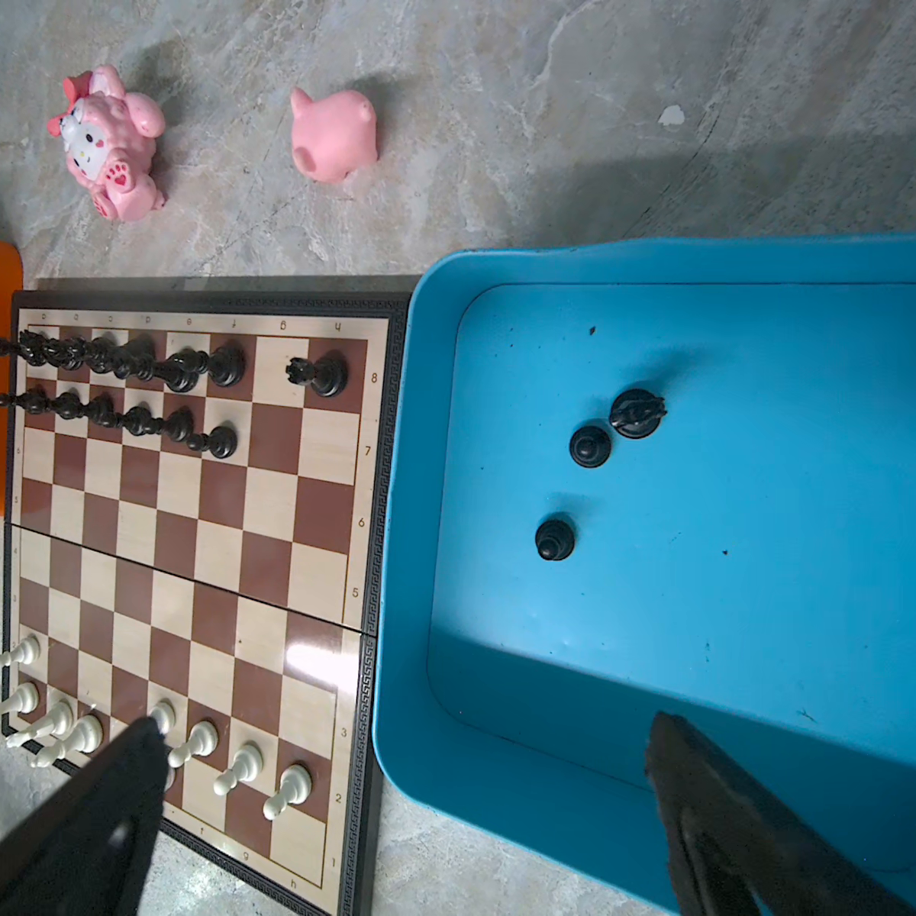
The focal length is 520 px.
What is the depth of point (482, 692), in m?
0.228
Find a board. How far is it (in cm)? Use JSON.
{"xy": [193, 570], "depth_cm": 27.9}
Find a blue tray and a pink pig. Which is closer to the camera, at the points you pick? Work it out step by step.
Blue tray: pixel (834, 580), depth ≈ 17.6 cm
Pink pig: pixel (111, 125), depth ≈ 26.8 cm
Compare the depths: 17.6 < 26.8
Closer: blue tray
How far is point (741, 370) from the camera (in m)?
0.186
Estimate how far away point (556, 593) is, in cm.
21.4
